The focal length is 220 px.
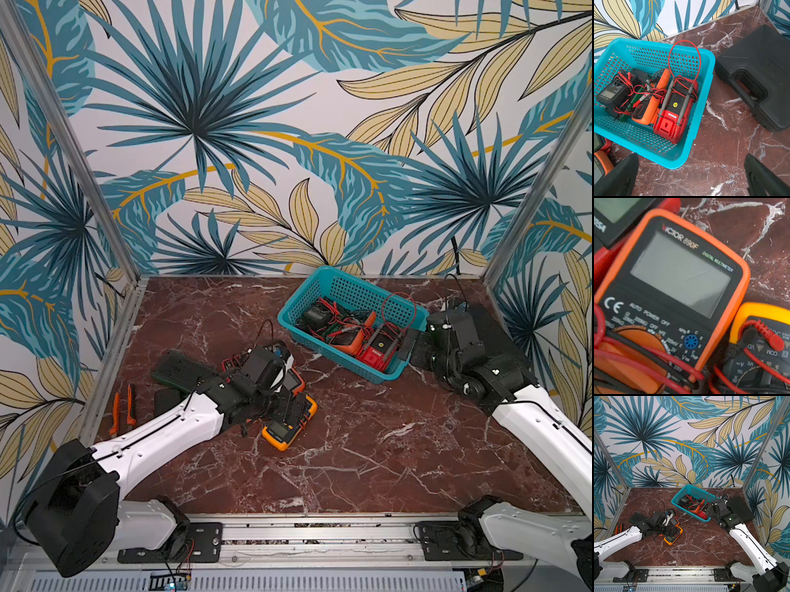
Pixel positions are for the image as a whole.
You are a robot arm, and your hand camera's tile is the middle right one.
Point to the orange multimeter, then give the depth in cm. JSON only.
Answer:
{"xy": [660, 317], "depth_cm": 15.4}

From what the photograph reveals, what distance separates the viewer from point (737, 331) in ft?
0.509

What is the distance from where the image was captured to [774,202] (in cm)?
20.9

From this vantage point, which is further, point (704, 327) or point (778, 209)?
point (778, 209)

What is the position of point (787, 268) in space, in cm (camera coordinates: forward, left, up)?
(19.9, -9.0, 2.5)

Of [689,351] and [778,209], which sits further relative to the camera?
[778,209]

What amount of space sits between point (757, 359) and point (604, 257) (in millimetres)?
120

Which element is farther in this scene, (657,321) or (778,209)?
(778,209)

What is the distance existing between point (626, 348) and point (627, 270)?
0.045 meters

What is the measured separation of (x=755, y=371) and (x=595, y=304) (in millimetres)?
105

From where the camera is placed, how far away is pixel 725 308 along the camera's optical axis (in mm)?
153

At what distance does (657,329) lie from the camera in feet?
0.504

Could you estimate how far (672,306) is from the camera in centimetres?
15.5

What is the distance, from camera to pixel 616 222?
0.176 m

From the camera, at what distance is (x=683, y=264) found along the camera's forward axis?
159mm

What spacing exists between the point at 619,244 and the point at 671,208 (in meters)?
0.044

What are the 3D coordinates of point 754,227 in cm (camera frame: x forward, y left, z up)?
(20.6, -5.9, 6.1)

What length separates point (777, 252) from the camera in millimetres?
202
